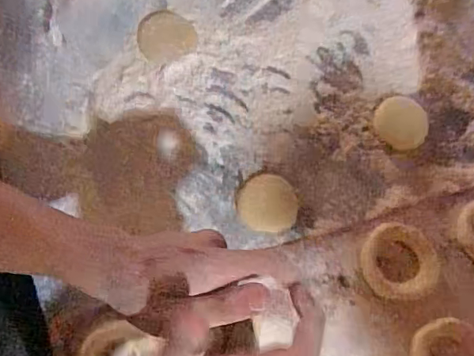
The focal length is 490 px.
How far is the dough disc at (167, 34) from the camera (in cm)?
56.3
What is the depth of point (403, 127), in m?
0.55
